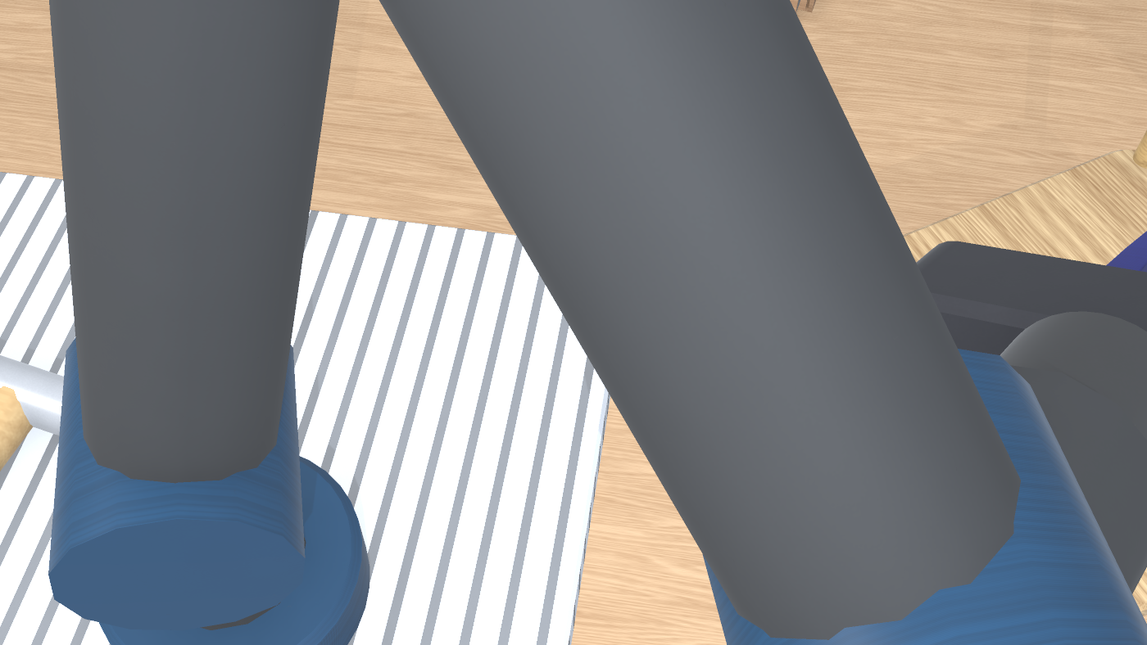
Estimate how far from the lens the spot at pixel (318, 477) is. [centimeters]
Looks like 53.0 cm.
State how much farther from the camera the spot at pixel (55, 154) is than the spot at pixel (129, 147). [centimeters]
Estimated 168.3 cm.
From where this photo was taken, how far away is the spot at pixel (56, 556) in centimeters?
About 39.9 cm from the camera.
The spot at pixel (59, 512) — depth in centimeters?
Its depth is about 40.9 cm.
Judge whether the spot at pixel (482, 138) lies more than 10 cm away from the camera.
yes
At what distance from the camera does the spot at pixel (698, 459) appear in centimeters?
It's about 22.5 cm away.
Quick check: how far is the spot at pixel (482, 138) from the spot at pixel (129, 147) in centimeters?
11.4 cm or so.
